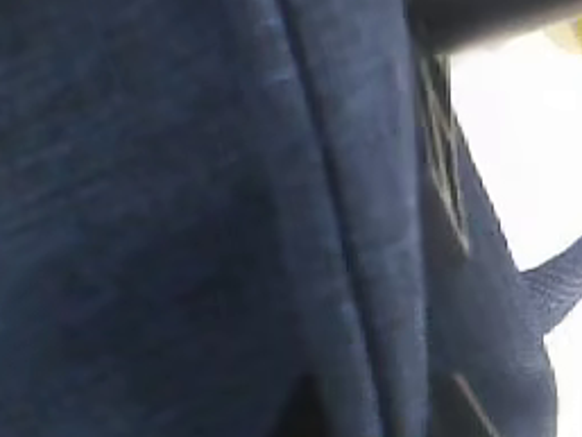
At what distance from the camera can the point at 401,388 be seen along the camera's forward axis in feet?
0.323

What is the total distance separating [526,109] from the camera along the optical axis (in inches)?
12.74

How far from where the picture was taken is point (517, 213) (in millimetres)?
326

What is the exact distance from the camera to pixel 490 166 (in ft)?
1.055
